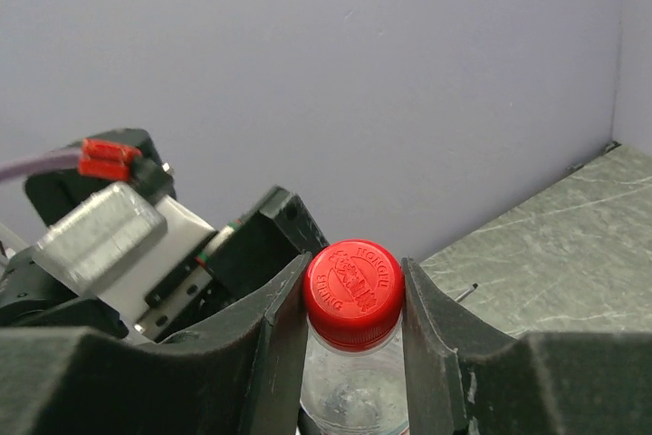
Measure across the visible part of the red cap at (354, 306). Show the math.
Actual size ≈ 3.4 cm
Edges: (354, 239), (354, 351)
Size in pixels = 351 - 239 = 112 px
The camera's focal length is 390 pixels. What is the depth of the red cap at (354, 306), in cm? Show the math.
Distance from the camera = focal length * actual size / size in pixels = 390 * 3.4 / 112 = 11.8 cm
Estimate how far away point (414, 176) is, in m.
0.697
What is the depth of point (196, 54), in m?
0.493
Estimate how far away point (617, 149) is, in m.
0.804
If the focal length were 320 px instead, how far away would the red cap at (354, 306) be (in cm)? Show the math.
Distance from the camera = focal length * actual size / size in pixels = 320 * 3.4 / 112 = 9.7 cm
